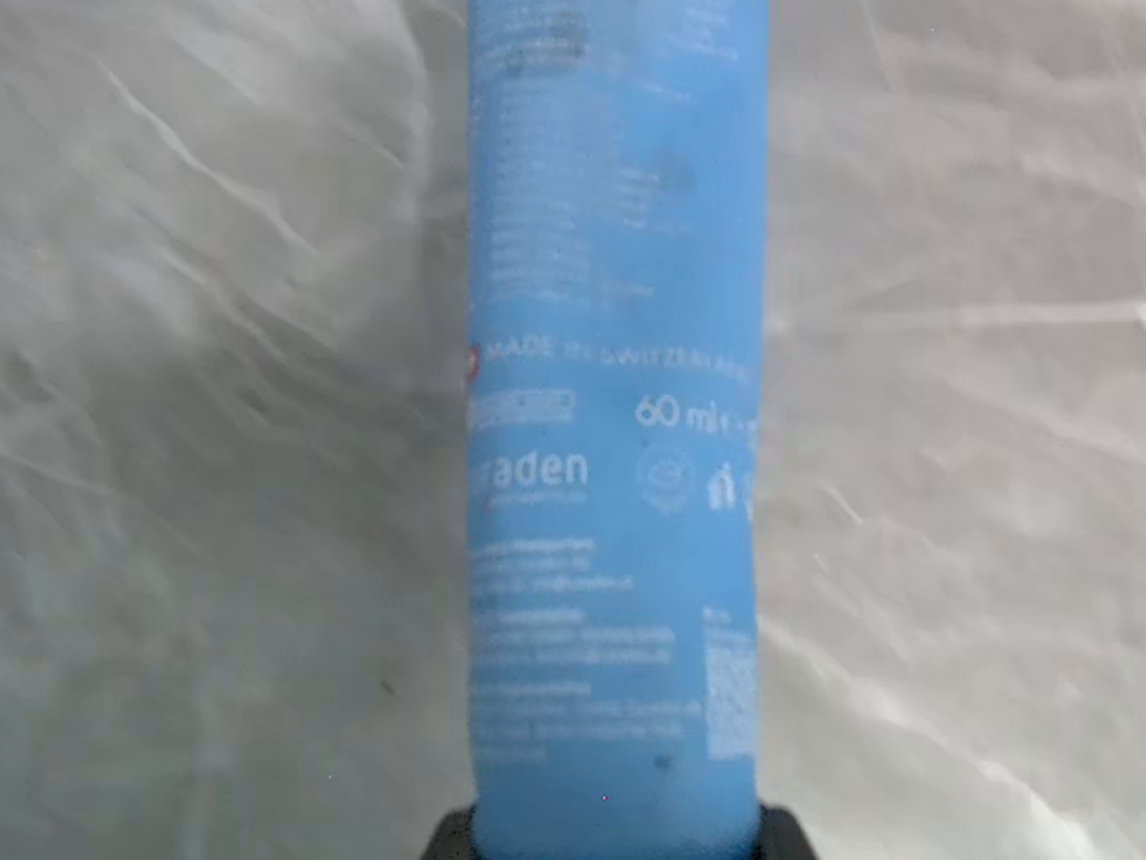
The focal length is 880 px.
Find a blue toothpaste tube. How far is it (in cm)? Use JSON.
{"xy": [617, 105], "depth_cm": 9.9}
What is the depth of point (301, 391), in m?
0.158
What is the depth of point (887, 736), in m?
0.159
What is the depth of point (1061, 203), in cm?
18.7
